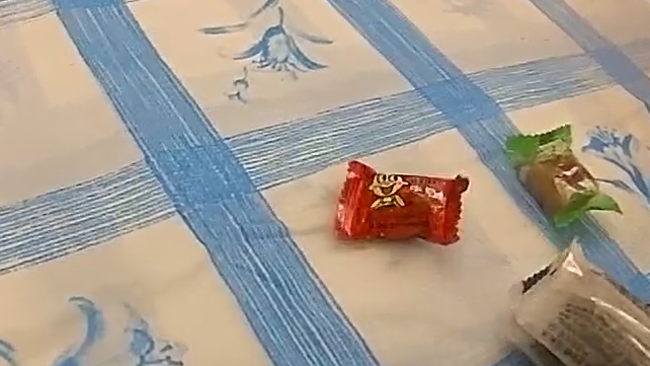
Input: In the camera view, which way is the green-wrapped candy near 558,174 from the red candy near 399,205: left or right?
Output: Right
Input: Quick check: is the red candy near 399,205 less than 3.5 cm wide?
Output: Yes
